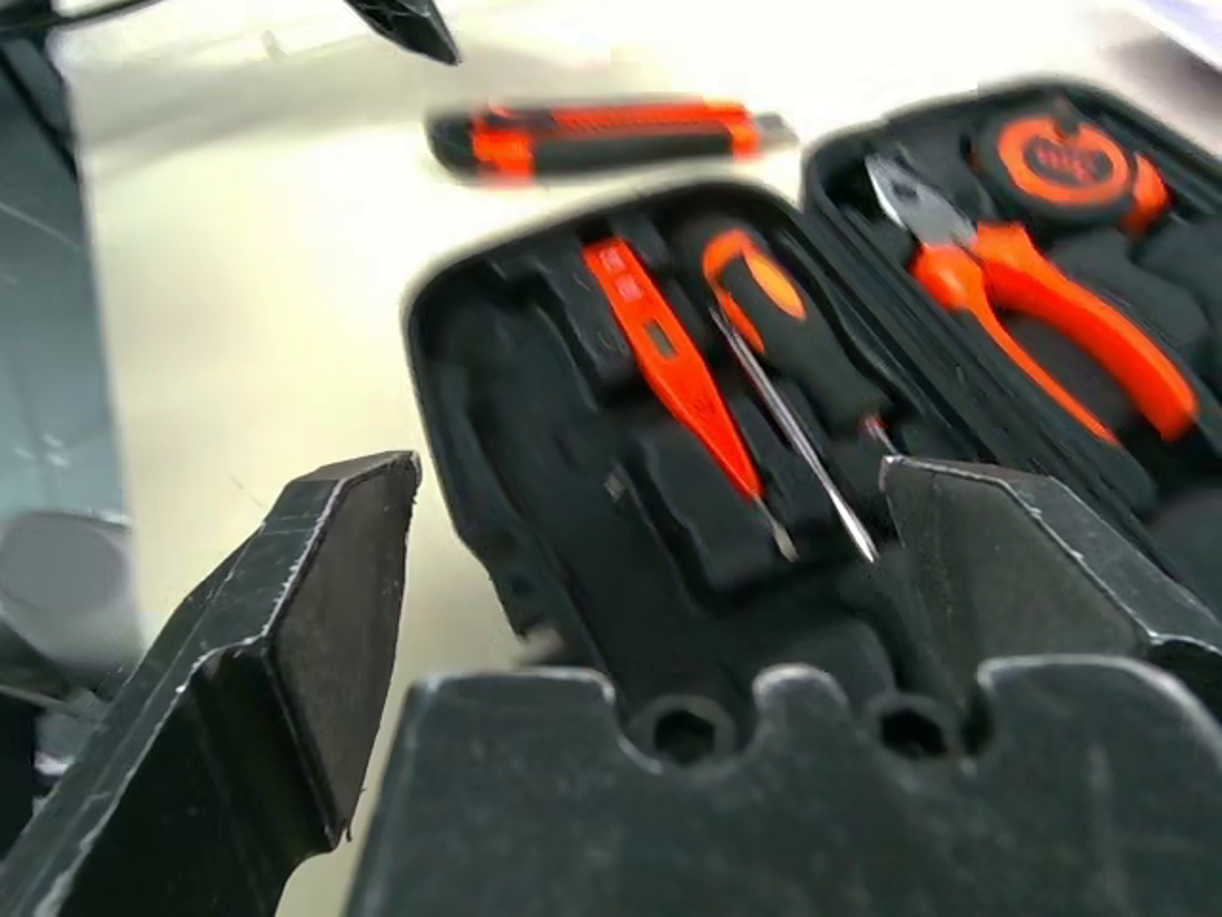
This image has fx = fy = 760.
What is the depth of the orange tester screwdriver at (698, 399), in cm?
22.4
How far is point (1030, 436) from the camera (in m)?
0.204
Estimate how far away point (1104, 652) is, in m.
0.061
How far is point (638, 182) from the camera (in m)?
0.307
